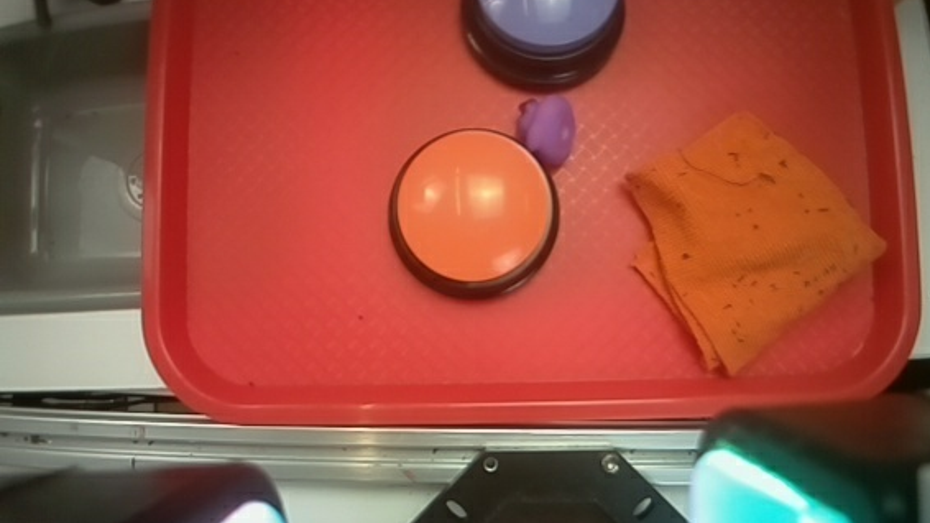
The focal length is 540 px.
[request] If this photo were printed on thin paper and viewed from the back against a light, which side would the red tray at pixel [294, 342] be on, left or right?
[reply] right
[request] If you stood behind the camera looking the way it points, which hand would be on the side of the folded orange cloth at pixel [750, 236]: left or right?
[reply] right
